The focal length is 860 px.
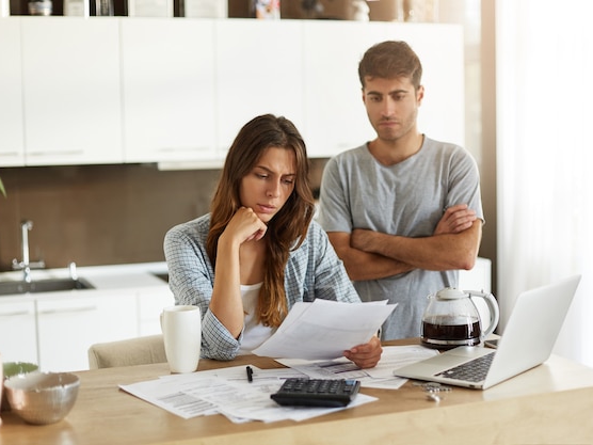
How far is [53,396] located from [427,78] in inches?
133

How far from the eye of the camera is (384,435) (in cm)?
167

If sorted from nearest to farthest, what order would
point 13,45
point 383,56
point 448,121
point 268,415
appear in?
point 268,415 < point 383,56 < point 13,45 < point 448,121

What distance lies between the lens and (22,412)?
1.60m

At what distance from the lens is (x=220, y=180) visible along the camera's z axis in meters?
2.36

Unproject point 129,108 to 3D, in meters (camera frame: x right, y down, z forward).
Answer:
(-0.80, -0.55, 4.10)

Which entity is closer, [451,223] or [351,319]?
[351,319]

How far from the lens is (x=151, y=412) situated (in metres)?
1.69

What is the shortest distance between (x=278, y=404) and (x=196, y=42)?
2794mm

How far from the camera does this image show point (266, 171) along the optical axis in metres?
2.28

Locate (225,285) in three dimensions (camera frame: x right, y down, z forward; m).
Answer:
(-0.17, 0.15, 2.10)

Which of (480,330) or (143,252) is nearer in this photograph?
(480,330)

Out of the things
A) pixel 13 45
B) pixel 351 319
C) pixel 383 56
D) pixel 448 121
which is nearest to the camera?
pixel 351 319

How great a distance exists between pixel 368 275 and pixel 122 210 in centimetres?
213

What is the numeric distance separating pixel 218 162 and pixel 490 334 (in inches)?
95.2

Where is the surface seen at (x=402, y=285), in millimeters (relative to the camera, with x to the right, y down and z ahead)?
(343, 204, 2781)

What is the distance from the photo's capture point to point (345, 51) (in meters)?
4.42

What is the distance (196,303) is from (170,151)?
2138 mm

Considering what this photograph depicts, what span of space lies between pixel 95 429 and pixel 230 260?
2.12ft

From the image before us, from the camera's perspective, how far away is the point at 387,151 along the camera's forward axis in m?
2.83

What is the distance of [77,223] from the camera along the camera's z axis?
14.6ft

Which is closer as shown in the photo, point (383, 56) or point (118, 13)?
point (383, 56)

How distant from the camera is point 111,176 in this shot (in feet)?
14.7
